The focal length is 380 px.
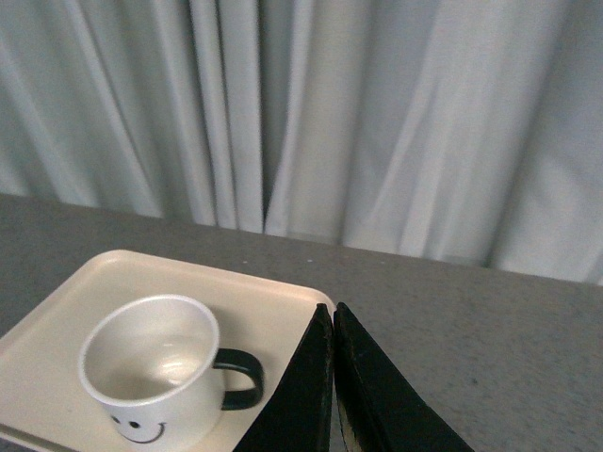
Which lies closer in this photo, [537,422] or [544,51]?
[537,422]

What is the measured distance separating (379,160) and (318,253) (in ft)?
0.51

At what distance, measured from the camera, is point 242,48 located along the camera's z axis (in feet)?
1.26

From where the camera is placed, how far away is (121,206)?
0.59m

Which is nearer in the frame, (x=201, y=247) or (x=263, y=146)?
(x=263, y=146)

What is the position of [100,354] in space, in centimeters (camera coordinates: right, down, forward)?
(-14.6, 9.0, 27.0)

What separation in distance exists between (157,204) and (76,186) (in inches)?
5.31

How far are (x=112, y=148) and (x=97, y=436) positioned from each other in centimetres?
37.0

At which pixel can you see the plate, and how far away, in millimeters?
(274, 305), 419 millimeters

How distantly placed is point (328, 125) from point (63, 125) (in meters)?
0.38

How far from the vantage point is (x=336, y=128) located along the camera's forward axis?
1.392 feet

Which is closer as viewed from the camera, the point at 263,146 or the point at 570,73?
the point at 570,73

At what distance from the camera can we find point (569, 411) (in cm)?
31.4

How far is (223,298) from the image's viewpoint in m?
0.43

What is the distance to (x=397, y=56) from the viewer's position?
336 mm

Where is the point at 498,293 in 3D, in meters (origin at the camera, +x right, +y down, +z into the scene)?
(0.228, 0.073, 0.432)

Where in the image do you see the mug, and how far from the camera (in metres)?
(152, 372), 0.344 metres

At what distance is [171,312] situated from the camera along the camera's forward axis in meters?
0.31

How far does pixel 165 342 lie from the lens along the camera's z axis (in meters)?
0.33
